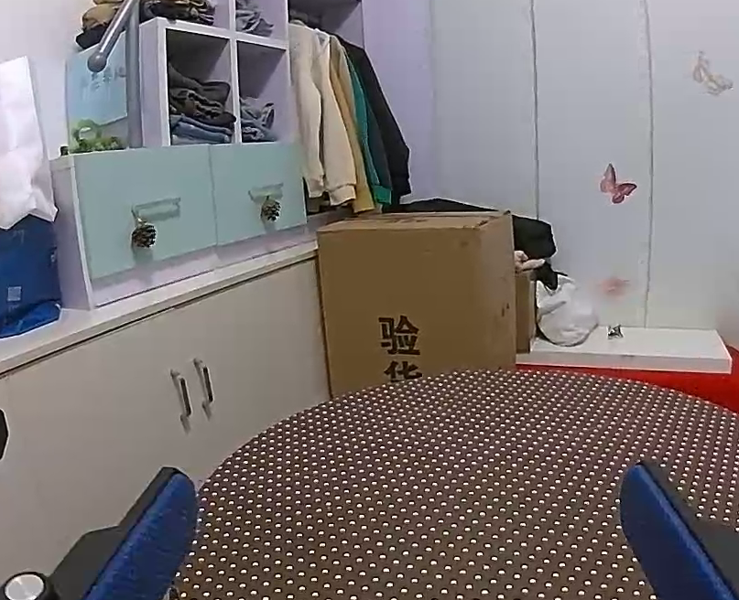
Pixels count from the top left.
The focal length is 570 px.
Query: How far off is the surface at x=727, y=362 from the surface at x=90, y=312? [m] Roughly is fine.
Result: 1.6
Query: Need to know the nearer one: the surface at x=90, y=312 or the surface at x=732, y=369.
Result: surface at x=90, y=312
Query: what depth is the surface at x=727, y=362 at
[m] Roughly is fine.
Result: 1.4
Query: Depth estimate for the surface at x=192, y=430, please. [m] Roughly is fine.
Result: 1.1
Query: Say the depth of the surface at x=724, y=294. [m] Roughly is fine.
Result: 1.7
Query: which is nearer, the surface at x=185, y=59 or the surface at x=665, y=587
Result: surface at x=665, y=587
